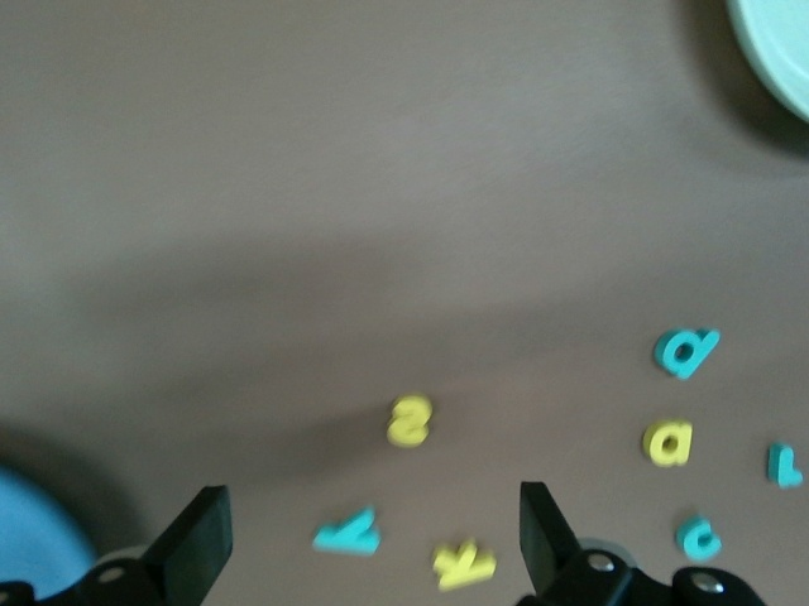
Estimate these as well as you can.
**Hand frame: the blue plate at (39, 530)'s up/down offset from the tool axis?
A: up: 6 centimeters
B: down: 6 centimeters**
B

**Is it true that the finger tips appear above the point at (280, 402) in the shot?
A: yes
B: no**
B

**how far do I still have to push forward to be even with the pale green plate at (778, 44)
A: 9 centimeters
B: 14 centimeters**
A

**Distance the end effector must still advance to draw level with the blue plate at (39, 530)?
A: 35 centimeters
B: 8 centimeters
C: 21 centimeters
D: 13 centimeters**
B

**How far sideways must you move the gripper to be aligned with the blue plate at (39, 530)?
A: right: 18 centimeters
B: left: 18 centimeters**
B

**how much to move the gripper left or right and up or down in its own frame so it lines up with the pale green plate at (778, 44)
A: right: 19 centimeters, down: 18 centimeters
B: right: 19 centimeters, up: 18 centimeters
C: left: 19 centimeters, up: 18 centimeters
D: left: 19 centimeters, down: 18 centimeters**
B

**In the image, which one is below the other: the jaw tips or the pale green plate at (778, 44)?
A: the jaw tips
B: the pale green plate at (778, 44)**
A

